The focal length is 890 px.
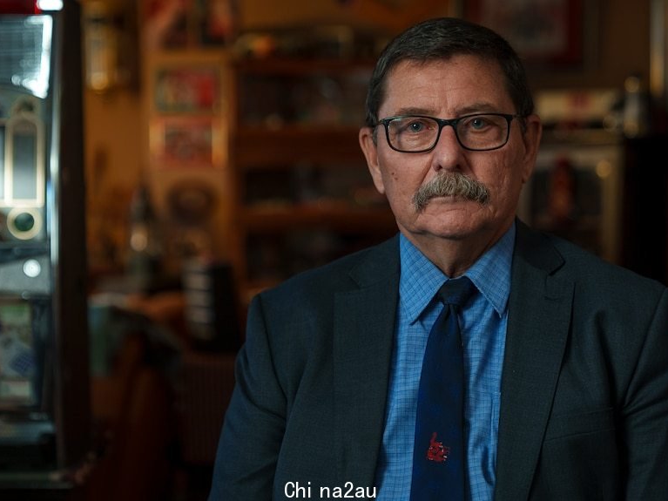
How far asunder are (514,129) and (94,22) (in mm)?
5305

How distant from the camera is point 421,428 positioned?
4.41 ft

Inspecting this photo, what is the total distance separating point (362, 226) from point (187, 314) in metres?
1.68

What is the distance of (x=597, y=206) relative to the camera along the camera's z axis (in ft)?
15.2

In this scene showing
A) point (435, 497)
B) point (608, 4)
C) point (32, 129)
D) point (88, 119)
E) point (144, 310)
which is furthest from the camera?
point (88, 119)

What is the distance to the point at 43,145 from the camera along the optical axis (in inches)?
86.5

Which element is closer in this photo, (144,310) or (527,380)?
(527,380)

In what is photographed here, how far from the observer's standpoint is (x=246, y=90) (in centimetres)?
514

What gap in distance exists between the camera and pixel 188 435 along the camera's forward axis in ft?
10.7

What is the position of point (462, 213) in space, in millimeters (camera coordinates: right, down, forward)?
(196, -57, 1347)

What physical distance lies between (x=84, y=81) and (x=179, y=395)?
4.35ft

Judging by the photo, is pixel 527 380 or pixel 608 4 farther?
pixel 608 4

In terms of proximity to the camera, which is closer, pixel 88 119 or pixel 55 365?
pixel 55 365

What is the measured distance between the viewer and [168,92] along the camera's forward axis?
19.9ft

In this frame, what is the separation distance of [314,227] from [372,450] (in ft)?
13.0

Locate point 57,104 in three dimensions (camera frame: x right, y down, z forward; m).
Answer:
(-0.68, -0.36, 2.18)

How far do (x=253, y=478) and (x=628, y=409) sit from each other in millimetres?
596

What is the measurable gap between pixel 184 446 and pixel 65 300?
3.94 feet

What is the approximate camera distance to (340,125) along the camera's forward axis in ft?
17.3

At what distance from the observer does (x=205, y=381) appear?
3144mm

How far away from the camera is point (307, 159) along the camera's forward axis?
17.0ft

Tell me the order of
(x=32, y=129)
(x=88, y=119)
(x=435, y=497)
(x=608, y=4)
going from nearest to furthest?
(x=435, y=497)
(x=32, y=129)
(x=608, y=4)
(x=88, y=119)

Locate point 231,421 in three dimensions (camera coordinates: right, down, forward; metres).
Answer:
(-0.17, 0.28, 1.48)
